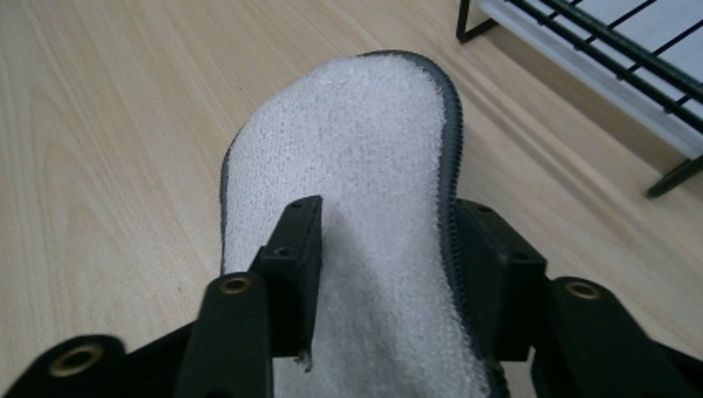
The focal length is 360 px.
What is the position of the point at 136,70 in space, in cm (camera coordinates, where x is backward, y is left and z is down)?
(-18.9, 11.3, -6.9)

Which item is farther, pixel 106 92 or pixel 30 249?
pixel 106 92

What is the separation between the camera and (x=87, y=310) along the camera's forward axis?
0.135 m

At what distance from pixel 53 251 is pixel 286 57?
0.135 metres

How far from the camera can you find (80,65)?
0.639ft

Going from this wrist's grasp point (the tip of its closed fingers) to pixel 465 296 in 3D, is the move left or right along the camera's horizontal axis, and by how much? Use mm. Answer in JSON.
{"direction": "right", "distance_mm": 18}

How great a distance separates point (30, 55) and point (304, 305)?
0.238 m

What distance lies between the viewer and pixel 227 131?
0.166m

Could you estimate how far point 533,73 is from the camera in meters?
0.164

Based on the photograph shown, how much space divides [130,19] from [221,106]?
0.097 metres

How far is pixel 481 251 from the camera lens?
7.7 cm

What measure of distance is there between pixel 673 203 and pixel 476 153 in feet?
0.238

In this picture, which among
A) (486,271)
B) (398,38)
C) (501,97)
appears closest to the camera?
(486,271)

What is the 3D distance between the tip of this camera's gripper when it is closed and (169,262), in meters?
0.086

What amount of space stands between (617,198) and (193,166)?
17.3 centimetres

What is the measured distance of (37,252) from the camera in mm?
148

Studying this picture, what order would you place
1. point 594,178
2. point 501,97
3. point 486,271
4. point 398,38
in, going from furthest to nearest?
point 398,38, point 501,97, point 594,178, point 486,271

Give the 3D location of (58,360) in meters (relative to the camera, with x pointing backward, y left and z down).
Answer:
(-0.052, 0.043, 0.024)

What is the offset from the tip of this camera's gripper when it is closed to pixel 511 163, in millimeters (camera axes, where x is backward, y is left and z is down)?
(-33, -56, -23)

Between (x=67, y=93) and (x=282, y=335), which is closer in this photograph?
(x=282, y=335)

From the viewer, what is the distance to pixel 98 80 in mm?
188

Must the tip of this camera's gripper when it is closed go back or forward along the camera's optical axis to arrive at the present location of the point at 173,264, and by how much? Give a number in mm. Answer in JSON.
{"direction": "forward", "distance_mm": 28}

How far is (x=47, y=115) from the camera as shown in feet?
0.594

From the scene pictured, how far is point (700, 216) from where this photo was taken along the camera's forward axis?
5.08 inches

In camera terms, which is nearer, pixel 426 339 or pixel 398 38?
pixel 426 339

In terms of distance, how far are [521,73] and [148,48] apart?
193mm

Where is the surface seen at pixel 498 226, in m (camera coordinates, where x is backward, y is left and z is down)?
(-0.081, -0.033, 0.006)
